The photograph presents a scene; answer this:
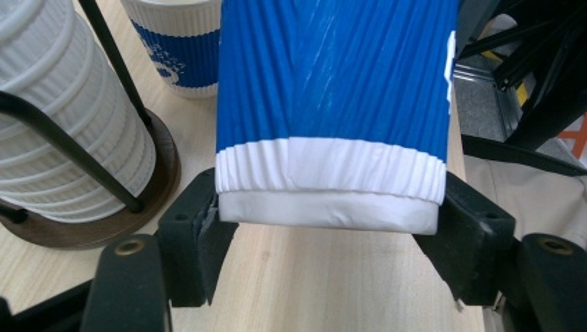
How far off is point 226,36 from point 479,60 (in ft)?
5.077

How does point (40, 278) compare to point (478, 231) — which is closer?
point (478, 231)

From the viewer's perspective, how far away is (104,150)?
138 mm

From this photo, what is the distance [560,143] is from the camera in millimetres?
1203

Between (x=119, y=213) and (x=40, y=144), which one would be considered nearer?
(x=40, y=144)

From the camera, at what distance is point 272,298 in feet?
0.607

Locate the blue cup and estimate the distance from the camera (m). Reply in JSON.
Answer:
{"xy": [332, 83], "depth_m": 0.061}

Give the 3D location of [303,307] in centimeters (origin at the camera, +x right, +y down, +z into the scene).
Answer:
(0.6, 8.8, 18.5)

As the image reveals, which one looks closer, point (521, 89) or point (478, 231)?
point (478, 231)

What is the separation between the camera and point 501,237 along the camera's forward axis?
66mm

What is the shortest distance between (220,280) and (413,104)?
0.538 feet

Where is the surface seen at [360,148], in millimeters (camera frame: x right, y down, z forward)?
(14, -4, 62)

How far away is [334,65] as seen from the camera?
6.1 cm

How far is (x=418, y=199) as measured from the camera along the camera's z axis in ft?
0.217

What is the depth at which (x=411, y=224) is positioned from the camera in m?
0.065

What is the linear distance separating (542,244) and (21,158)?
0.162 m

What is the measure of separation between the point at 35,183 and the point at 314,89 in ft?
0.444

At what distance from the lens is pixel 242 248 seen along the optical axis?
0.196 metres
